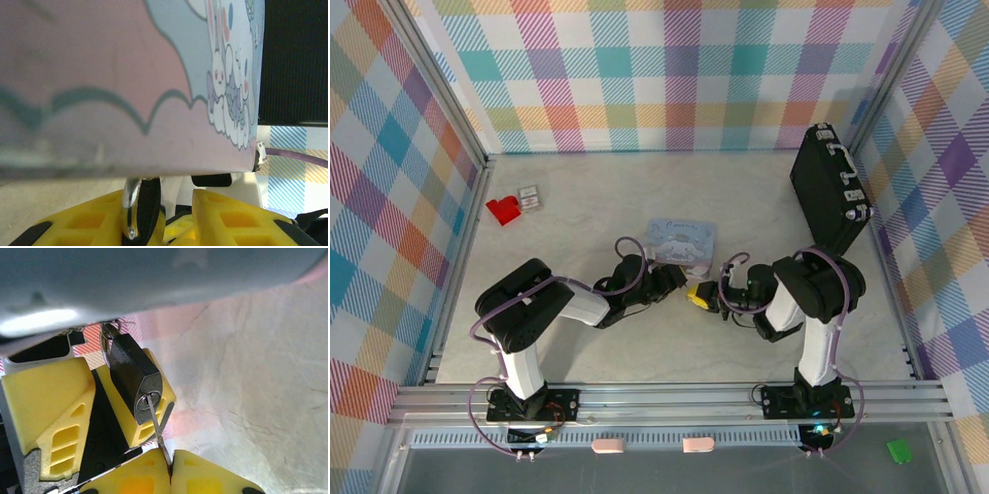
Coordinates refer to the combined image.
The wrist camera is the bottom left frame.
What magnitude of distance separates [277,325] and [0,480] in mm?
152

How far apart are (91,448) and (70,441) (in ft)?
0.18

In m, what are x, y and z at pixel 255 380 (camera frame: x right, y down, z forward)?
(0.031, 0.003, 0.078)

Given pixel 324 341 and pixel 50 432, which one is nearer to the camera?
pixel 324 341

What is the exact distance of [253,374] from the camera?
0.08 metres

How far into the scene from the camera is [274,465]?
7.9cm

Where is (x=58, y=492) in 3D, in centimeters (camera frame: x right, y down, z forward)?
(-5.5, 6.3, 11.8)

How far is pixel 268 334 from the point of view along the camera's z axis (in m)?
0.07

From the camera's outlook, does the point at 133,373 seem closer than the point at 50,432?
No

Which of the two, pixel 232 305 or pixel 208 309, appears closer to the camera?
pixel 232 305

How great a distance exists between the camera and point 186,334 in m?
0.14

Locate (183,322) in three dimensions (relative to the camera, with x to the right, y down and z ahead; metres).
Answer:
(0.012, -0.029, 0.142)

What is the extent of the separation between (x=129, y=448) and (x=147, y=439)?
0.041 ft

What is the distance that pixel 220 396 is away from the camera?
112 millimetres

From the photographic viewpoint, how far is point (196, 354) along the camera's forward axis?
13.3cm

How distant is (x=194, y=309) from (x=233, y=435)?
2.55 inches

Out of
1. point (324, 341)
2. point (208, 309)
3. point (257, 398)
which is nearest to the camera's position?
point (324, 341)

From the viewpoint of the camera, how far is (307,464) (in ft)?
0.20

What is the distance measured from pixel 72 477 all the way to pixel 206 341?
0.10 metres

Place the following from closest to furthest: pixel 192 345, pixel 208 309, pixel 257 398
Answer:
1. pixel 257 398
2. pixel 208 309
3. pixel 192 345

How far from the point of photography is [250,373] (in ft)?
0.27

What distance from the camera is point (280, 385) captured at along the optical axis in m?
0.07

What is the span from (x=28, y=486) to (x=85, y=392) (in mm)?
51
